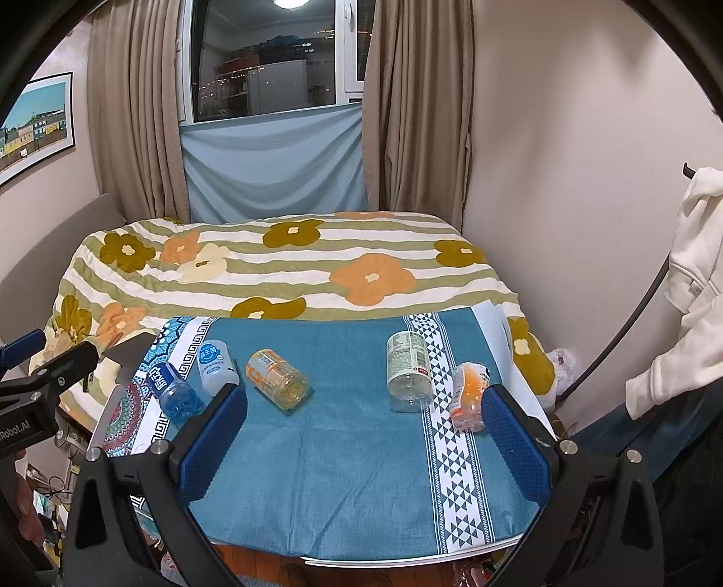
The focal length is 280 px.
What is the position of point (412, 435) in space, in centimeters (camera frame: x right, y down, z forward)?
(7.0, 17.3, 34.4)

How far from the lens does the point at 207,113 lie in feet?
3.72

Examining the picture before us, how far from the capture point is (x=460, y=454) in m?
0.32

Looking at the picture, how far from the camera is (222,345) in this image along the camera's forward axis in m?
0.40

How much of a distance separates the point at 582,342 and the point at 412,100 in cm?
130.7

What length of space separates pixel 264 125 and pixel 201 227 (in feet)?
2.19

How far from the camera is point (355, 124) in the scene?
4.258 feet

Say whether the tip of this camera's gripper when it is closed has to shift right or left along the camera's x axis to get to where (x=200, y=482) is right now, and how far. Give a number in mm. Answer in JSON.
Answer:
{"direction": "left", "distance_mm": 52}

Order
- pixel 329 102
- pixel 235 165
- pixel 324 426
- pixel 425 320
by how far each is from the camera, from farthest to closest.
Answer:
pixel 235 165, pixel 329 102, pixel 425 320, pixel 324 426

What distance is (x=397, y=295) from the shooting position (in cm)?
87.5

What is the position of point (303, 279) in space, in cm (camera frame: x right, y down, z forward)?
(-19.7, -9.8, 94.0)

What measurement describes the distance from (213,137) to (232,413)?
171.0cm

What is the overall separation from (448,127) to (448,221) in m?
0.55

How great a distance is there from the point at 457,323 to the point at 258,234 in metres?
0.99

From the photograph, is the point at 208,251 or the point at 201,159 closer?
the point at 208,251

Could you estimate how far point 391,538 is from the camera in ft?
0.77

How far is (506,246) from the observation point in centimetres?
108.2

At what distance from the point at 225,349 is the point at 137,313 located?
756mm

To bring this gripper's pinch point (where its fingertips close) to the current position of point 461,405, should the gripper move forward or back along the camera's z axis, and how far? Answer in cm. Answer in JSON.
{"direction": "forward", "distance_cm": 19.6}

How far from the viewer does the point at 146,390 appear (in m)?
0.37

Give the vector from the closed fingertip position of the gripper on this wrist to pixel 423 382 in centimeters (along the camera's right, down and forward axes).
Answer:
(8.2, 6.3, 22.7)

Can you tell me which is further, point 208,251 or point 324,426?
point 208,251

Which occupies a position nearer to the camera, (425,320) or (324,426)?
(324,426)

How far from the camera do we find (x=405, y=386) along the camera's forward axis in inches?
14.23

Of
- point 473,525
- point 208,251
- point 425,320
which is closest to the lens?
point 473,525

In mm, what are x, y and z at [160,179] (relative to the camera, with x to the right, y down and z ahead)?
(-1165, -750, 1162)

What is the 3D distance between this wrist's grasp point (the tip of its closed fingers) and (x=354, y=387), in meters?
0.29
